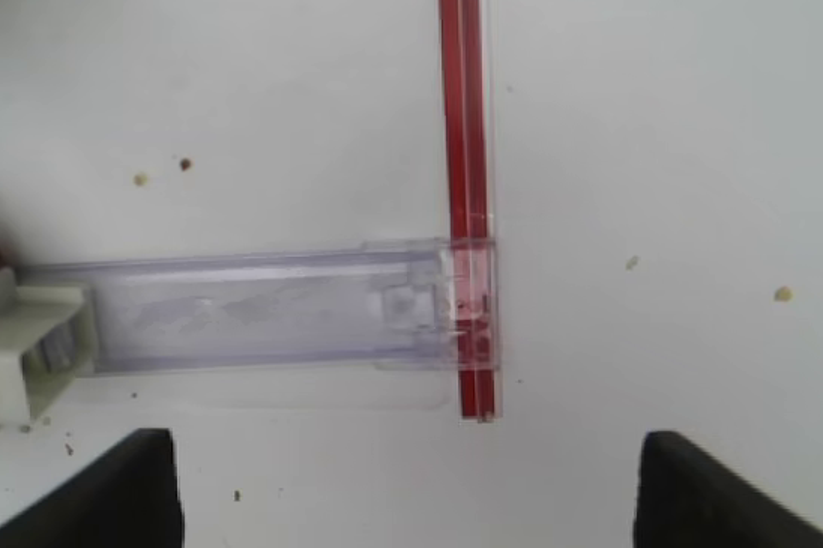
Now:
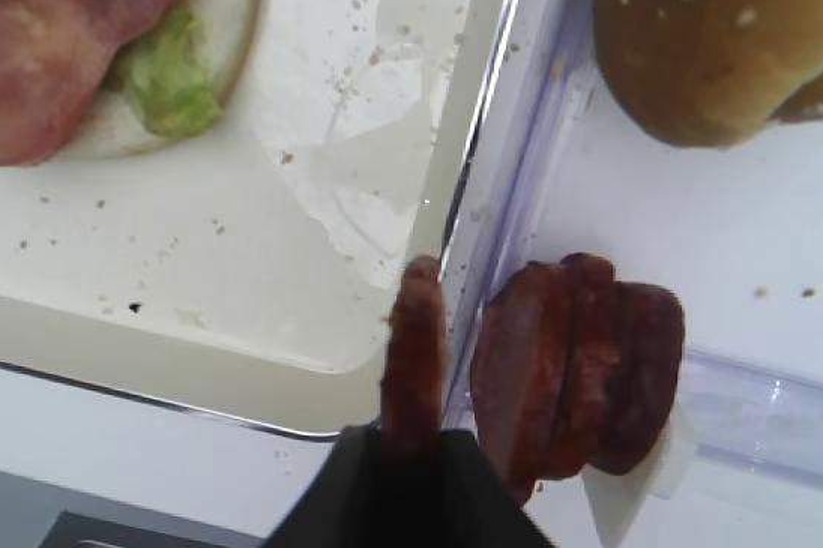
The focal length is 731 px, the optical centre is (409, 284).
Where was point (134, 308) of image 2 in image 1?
out of view
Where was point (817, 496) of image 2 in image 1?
[327, 374]
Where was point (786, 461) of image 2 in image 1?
[273, 347]
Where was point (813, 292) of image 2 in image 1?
[188, 162]
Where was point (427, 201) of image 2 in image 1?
out of view
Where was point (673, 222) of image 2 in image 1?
[15, 134]
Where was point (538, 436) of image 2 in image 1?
out of view
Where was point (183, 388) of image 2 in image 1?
out of view
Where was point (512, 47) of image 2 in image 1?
out of view
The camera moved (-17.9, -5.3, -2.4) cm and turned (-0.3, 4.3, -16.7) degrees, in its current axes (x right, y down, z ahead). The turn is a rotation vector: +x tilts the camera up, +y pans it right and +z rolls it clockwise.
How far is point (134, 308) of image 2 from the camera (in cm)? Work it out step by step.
Match in image 1: out of view, so can't triangulate
Depth by eye ≈ 23.3 cm
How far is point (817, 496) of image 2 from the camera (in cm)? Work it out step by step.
Match in image 1: (327, 374)
Lens distortion: small
Without the rotation = (327, 374) rotated by (0.3, -4.3, 16.7) degrees = (249, 336)
Parallax in x = 249 − 817 = -568 px
Pixels from centre = 249 − 409 = -160 px
Depth = (focal length × move right − pixels from centre × move ahead) / parallax = (731 × (-17.9) − (-160) × (-2.4)) / (-568) = (-13084.9 − 384) / (-568) = -13468.9 / (-568) = 23.7 cm
